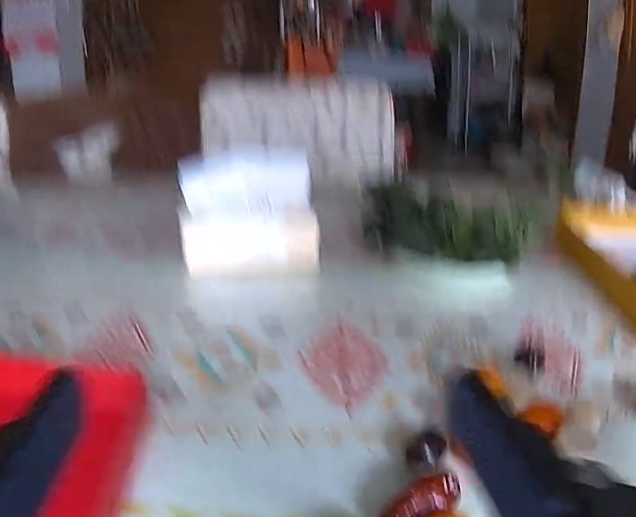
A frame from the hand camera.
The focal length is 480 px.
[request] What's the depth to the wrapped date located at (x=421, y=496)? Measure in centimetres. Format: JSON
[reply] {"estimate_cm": 22.8}
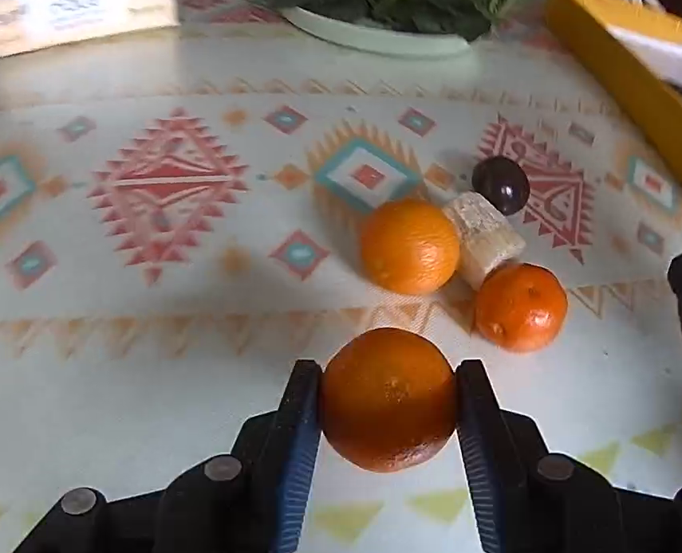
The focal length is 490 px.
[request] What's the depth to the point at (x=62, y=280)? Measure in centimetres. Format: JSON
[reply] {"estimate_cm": 17.1}
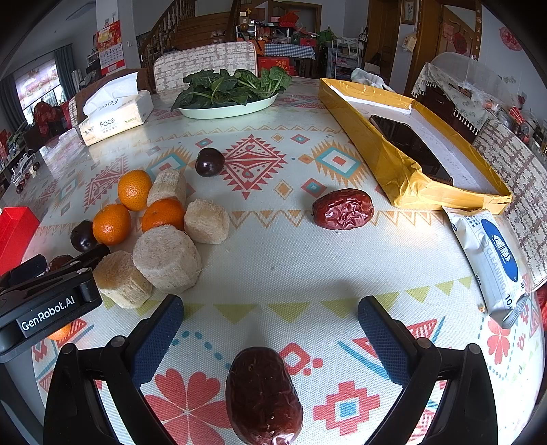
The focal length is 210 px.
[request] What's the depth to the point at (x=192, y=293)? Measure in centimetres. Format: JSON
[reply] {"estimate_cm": 11.9}
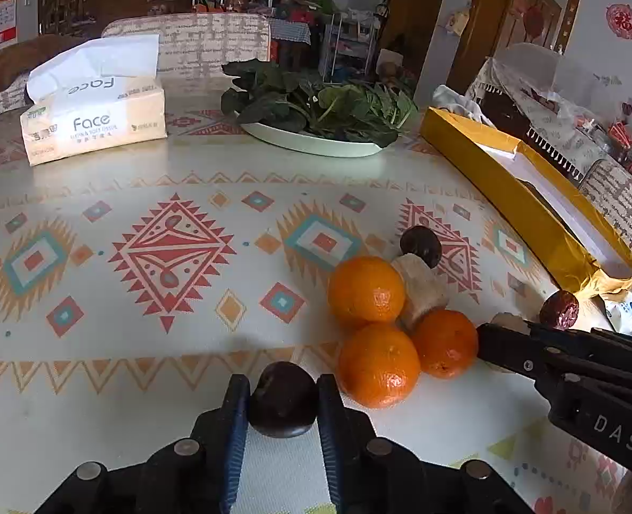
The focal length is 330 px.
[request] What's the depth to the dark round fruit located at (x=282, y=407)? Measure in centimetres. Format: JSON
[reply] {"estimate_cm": 10.3}
